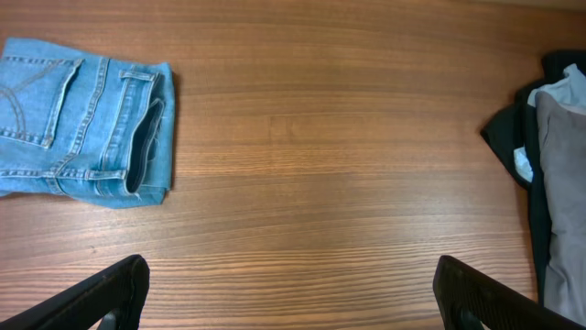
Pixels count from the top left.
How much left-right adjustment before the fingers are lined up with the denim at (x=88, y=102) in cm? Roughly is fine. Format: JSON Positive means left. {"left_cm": 29}
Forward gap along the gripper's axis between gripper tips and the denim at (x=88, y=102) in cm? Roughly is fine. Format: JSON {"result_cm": 34}
